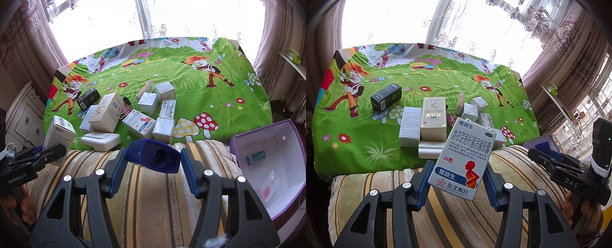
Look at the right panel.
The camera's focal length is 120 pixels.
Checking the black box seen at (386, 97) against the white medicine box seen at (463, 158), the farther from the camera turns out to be the black box.
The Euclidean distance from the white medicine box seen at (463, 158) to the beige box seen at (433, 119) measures 0.149 meters.
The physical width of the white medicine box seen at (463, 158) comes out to 0.039 meters.
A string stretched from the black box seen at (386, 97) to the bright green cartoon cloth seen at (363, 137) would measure 0.111 meters.
